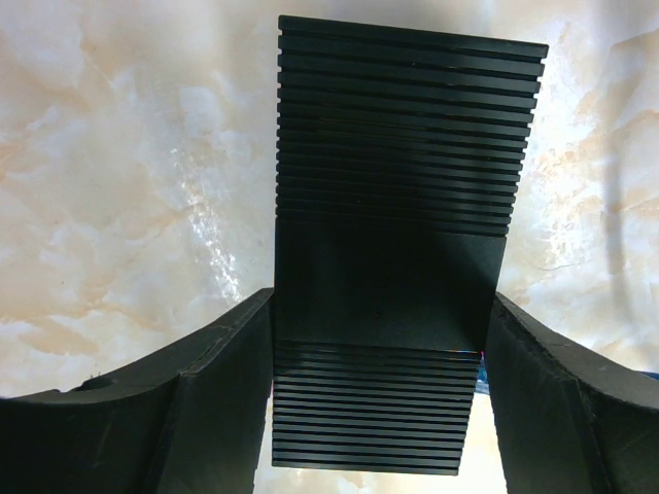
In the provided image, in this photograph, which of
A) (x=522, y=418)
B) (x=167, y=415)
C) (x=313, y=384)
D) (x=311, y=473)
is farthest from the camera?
(x=311, y=473)

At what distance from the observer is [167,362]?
0.09 meters

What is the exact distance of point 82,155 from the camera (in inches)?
6.50

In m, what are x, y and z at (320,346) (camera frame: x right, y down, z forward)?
(-0.002, 0.030, 0.136)

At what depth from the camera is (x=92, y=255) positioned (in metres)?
0.18

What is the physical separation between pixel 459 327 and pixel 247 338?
0.06 m

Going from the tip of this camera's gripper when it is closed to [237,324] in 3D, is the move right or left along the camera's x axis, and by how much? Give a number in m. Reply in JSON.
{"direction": "left", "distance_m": 0.039}

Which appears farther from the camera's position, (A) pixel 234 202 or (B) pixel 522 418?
(A) pixel 234 202

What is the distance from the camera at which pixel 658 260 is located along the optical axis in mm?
169

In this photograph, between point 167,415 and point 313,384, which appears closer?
point 167,415

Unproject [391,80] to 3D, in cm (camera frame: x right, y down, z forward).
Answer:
(1.5, -4.1, 10.8)

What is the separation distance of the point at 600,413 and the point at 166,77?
0.510 feet

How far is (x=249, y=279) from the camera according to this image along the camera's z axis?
179 millimetres

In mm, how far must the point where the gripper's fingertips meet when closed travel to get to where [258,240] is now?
54

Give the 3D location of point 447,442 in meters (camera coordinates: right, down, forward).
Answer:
(0.040, 0.066, 0.146)

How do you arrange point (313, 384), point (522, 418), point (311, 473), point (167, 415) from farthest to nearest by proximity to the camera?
point (311, 473), point (313, 384), point (522, 418), point (167, 415)

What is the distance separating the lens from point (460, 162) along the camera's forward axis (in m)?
0.11

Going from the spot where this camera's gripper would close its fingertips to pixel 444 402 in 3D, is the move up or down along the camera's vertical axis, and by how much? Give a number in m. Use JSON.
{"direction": "down", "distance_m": 0.031}

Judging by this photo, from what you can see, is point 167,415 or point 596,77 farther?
point 596,77

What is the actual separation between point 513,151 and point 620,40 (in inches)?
3.00

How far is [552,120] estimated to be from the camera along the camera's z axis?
0.15 metres

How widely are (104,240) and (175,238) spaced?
26 mm

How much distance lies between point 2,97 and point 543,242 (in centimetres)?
19.9

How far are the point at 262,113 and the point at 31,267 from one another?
0.352 ft

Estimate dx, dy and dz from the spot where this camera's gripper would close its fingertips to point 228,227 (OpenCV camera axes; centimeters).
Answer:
(-5.4, -2.6, 2.4)

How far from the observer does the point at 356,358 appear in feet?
0.45

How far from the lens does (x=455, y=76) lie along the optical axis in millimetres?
105
